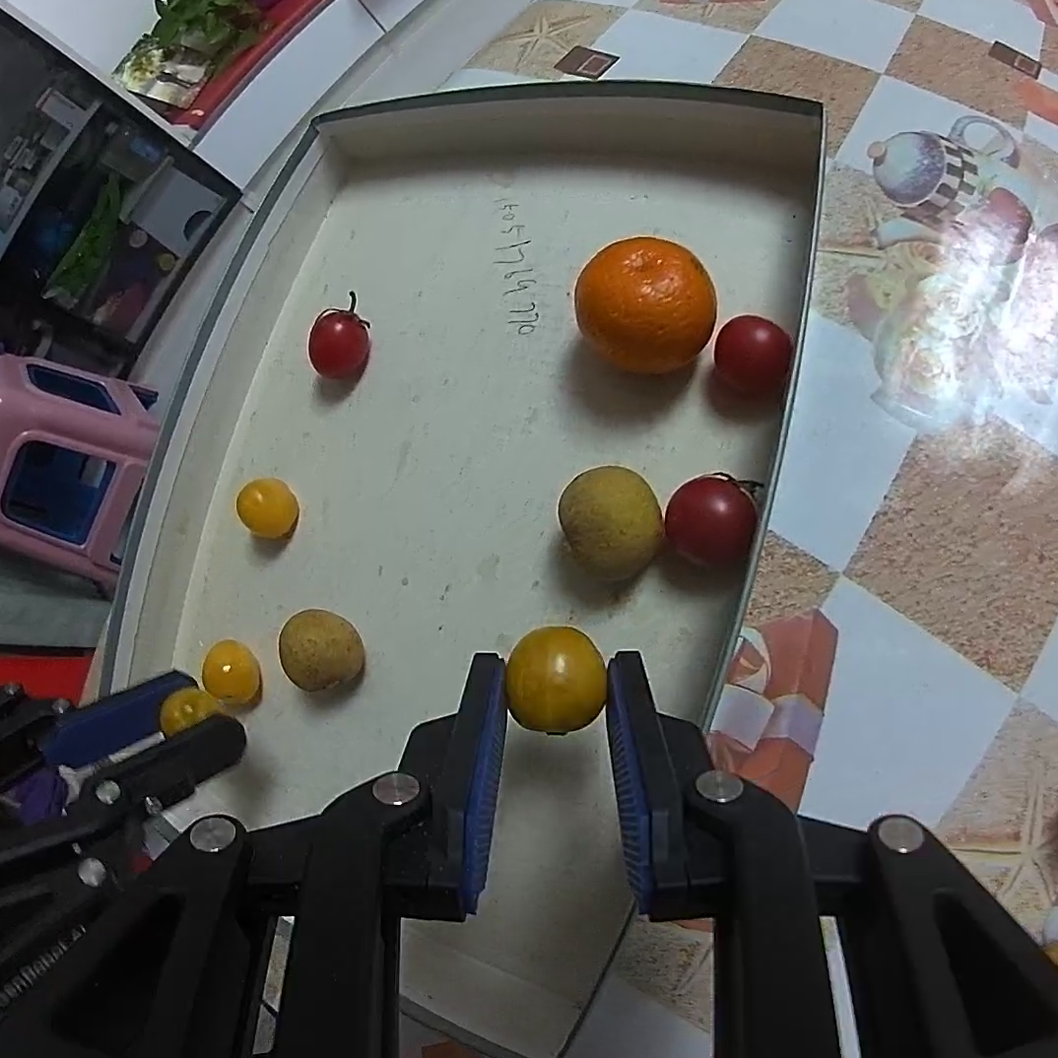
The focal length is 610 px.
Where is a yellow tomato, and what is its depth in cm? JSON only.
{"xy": [554, 668], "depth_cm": 11.3}
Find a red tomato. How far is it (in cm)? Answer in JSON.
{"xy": [751, 348], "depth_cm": 14.8}
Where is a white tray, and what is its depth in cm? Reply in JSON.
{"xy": [428, 477], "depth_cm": 18.8}
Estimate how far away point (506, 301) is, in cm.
19.2
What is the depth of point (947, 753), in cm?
12.7
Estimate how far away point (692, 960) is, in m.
0.136
